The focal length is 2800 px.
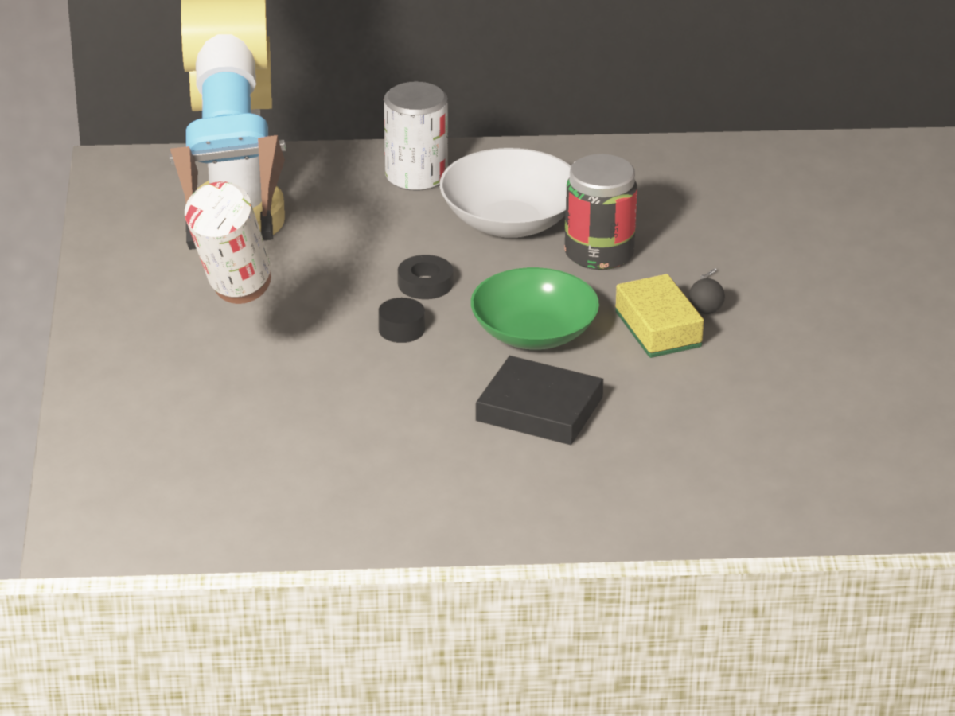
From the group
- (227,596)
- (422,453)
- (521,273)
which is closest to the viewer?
(227,596)

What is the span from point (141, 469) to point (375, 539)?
26.7 centimetres

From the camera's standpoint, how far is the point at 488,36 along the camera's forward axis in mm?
3526

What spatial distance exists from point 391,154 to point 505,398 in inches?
18.77

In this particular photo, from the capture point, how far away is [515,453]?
288.7 centimetres

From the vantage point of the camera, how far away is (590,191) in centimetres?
310.8

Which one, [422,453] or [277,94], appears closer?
[422,453]

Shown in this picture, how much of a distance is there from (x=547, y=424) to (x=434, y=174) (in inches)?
19.91

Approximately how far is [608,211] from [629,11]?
48.5 centimetres

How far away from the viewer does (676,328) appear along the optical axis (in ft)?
9.897

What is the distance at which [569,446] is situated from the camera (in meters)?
2.897

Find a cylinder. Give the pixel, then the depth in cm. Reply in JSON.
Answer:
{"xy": [401, 320], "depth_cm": 303.9}

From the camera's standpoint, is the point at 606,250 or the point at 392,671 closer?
the point at 392,671

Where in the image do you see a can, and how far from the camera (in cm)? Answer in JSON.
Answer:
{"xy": [415, 135], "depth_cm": 325.6}

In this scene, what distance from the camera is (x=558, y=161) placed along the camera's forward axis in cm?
327.3

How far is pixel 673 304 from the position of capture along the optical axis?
3.047 meters

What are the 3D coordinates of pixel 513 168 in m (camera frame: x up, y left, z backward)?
(0.223, -0.043, -3.294)

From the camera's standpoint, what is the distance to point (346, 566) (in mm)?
2737

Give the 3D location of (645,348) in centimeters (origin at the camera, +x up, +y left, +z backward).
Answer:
(1.0, -18.2, -303.3)
